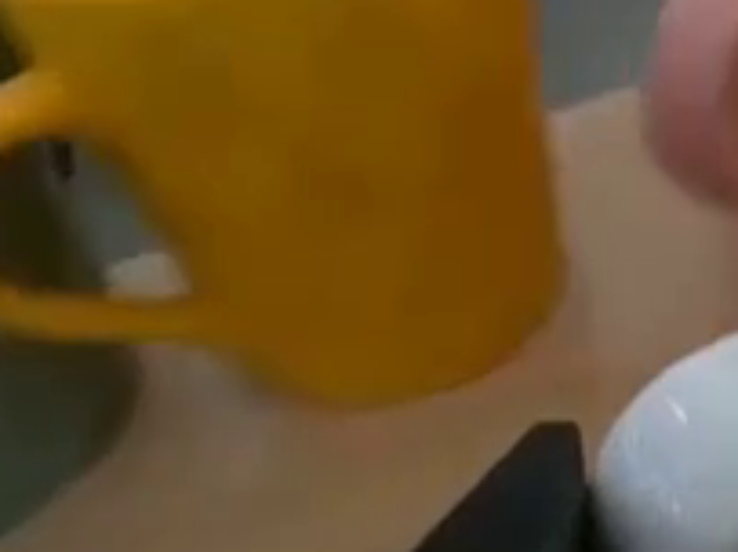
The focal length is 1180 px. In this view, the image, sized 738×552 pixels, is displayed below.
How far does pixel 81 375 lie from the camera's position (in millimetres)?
231

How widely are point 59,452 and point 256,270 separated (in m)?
0.058

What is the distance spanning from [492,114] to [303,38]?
0.039 meters

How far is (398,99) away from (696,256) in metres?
0.078

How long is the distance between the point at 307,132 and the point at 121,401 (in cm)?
8.5

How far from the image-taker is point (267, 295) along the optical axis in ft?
0.678

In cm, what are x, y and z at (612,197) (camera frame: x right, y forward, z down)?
(5.2, 24.8, -1.7)

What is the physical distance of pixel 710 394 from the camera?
0.087m

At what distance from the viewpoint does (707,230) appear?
0.756 ft

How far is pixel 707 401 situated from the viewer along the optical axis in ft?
0.284

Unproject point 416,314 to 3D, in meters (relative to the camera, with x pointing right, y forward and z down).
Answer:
(0.009, 0.209, 0.007)

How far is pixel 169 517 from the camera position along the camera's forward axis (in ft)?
0.714

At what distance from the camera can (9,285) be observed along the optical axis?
195 millimetres

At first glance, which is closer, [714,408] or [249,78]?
[714,408]

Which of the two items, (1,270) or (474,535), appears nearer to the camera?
(474,535)

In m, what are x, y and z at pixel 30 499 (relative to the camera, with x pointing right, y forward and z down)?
(-0.061, 0.230, 0.042)

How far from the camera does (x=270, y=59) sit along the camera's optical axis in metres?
0.171

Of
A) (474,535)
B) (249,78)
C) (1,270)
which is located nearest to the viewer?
(474,535)

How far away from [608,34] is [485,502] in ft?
6.892

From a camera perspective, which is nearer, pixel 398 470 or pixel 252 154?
pixel 252 154

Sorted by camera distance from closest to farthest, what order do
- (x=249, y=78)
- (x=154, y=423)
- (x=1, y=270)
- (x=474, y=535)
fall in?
1. (x=474, y=535)
2. (x=249, y=78)
3. (x=1, y=270)
4. (x=154, y=423)

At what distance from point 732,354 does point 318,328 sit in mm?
128

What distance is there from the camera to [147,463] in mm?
230
